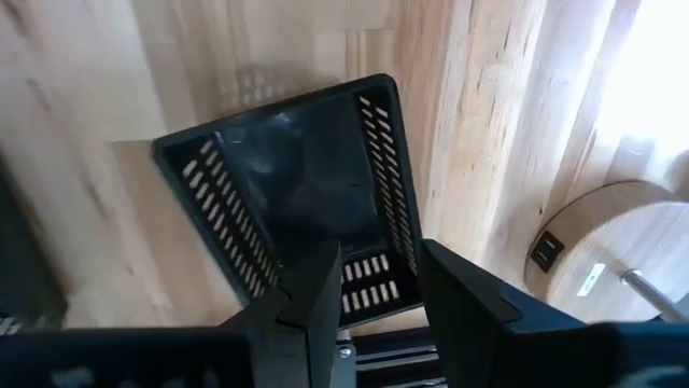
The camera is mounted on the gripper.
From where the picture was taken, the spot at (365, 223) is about 10.1 inches away.
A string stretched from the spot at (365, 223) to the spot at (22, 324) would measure 9.0 inches.
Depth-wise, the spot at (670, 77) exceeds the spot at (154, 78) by 2.0 inches.
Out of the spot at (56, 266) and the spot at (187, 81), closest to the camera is the spot at (187, 81).
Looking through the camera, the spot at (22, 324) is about 8.6 inches away.
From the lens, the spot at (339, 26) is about 7.5 inches away.
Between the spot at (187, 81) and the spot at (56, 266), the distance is 6.5 inches.
